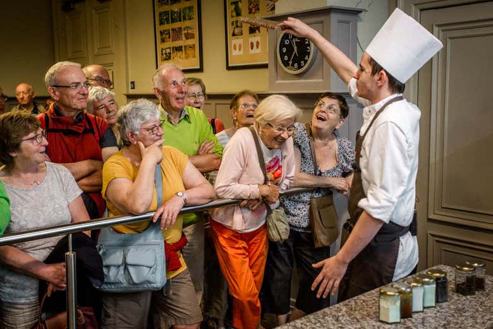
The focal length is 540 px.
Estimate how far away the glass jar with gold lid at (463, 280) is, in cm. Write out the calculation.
Edge pixels: (465, 264), (465, 295)
True size: about 9.9 cm
Apparent size = 295 - 264 = 31 px
Distance from the camera = focal length * true size / apparent size = 540 * 9.9 / 31 = 172.5 cm
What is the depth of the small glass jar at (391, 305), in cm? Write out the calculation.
Edge pixels: (389, 286), (389, 323)
True size: about 10.7 cm
Apparent size = 323 - 286 = 37 px
Distance from the camera = focal length * true size / apparent size = 540 * 10.7 / 37 = 156.2 cm
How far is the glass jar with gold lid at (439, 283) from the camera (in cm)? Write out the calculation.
Edge pixels: (434, 268), (446, 301)
True size: about 10.9 cm
Apparent size = sqrt((446 - 434)^2 + (301 - 268)^2) = 35 px
Distance from the camera = focal length * true size / apparent size = 540 * 10.9 / 35 = 168.2 cm
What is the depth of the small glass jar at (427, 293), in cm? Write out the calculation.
Edge pixels: (423, 273), (432, 307)
True size: about 10.7 cm
Apparent size = sqrt((432 - 423)^2 + (307 - 273)^2) = 35 px
Distance from the camera = focal length * true size / apparent size = 540 * 10.7 / 35 = 165.1 cm
